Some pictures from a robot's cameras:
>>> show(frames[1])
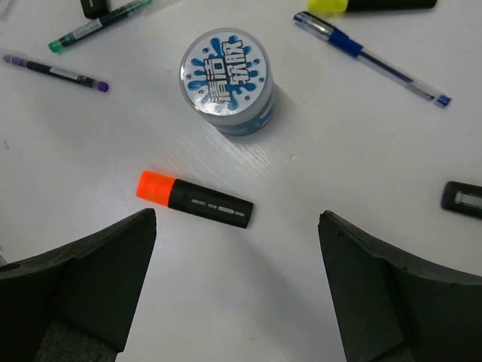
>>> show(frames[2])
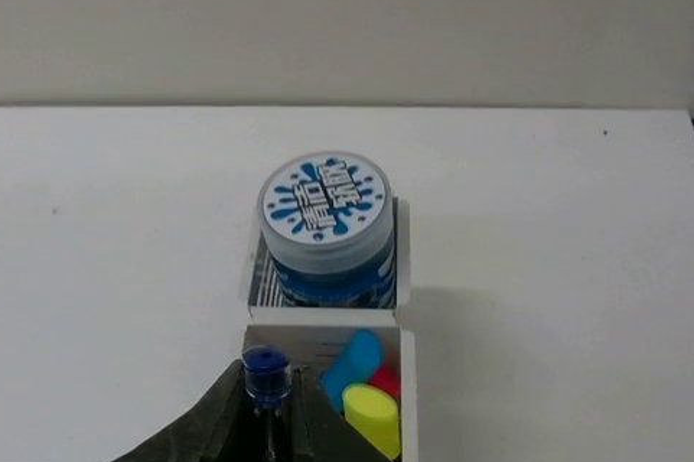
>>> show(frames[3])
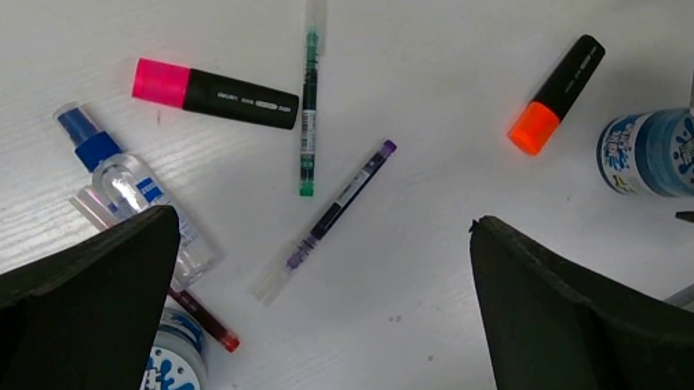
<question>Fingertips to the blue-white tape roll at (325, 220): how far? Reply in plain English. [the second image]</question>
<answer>The gap from the gripper tips to the blue-white tape roll at (325, 220) is around 12.5 cm.</answer>
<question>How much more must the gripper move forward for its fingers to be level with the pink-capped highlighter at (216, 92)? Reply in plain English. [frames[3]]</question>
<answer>Along the tool axis, the pink-capped highlighter at (216, 92) sits beyond the tool tip by 17.0 cm.</answer>
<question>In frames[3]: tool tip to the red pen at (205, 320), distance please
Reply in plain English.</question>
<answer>The gap from the gripper tips to the red pen at (205, 320) is around 23.2 cm.</answer>
